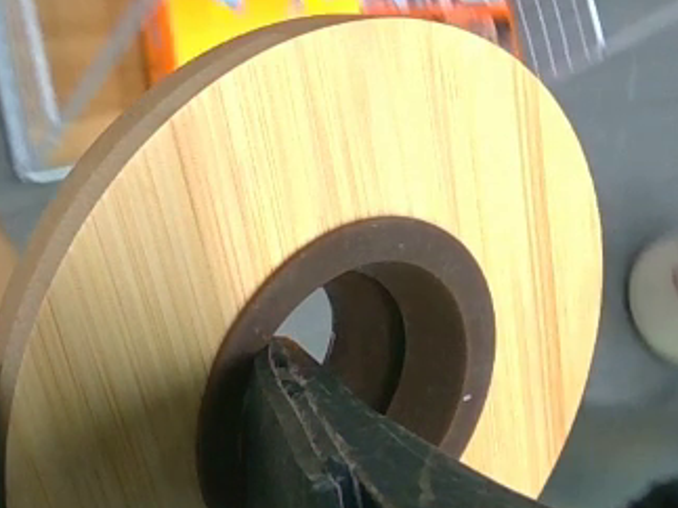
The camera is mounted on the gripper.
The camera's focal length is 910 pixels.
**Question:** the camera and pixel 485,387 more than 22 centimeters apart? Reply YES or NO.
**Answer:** NO

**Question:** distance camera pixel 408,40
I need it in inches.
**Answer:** 5.3 inches.

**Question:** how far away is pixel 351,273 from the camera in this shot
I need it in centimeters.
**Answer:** I'd say 16.2 centimeters.

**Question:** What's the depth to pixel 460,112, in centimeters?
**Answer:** Roughly 14.5 centimeters.

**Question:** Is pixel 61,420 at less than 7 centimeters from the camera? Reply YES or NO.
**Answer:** NO

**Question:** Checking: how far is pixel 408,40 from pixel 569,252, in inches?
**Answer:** roughly 2.2 inches

